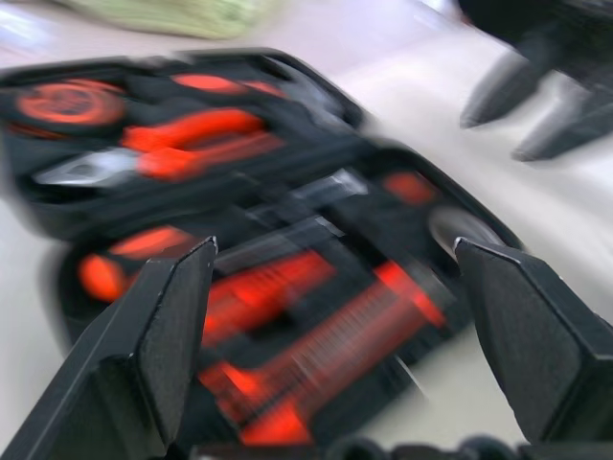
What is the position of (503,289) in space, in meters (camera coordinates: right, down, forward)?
(0.042, 0.013, 0.081)

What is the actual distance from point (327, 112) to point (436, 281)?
0.525ft

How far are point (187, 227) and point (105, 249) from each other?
0.04 meters

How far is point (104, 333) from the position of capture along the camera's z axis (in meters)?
0.06

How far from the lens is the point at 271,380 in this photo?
0.16 metres

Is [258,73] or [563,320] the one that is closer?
[563,320]

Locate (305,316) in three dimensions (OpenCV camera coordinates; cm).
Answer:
(-0.1, 4.1, 17.9)

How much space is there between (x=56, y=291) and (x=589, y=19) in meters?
0.27

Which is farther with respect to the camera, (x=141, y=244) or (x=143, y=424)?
(x=141, y=244)

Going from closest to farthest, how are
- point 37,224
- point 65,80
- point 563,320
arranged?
1. point 563,320
2. point 37,224
3. point 65,80

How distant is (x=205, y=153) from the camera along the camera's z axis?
222 millimetres

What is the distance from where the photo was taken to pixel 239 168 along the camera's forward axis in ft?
0.73

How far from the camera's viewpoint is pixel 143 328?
6.3 centimetres

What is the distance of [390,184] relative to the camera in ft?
0.83

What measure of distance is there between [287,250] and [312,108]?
0.14 m

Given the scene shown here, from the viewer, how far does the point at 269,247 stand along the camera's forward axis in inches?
7.78

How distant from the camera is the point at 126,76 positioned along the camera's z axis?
0.26 meters

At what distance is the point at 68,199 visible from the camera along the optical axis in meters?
0.18

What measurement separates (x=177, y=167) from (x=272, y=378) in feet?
0.40

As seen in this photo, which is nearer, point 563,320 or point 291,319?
point 563,320

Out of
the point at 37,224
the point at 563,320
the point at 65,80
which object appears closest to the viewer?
the point at 563,320

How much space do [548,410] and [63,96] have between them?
0.27m

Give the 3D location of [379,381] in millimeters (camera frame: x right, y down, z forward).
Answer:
(32, 67, 166)
